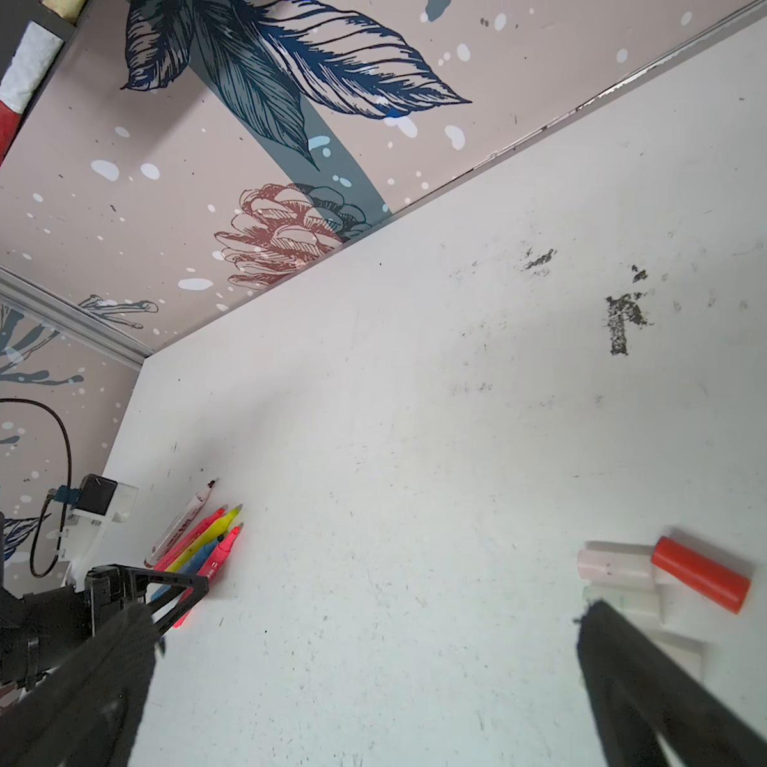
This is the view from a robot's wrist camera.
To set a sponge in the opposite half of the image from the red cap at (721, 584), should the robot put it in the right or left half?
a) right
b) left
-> b
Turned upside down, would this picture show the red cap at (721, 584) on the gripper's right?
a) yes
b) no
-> b
